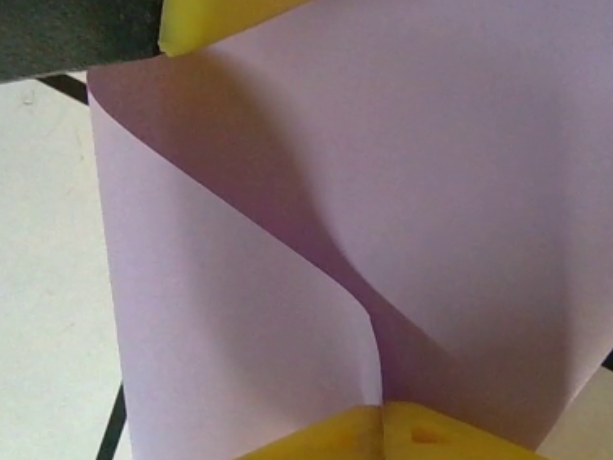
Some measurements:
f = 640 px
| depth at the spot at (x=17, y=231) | 14.6 cm. |
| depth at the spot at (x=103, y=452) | 13.2 cm. |
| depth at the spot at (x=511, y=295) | 8.8 cm. |
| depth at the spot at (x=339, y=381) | 10.1 cm. |
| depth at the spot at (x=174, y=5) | 7.4 cm. |
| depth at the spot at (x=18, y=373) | 14.6 cm. |
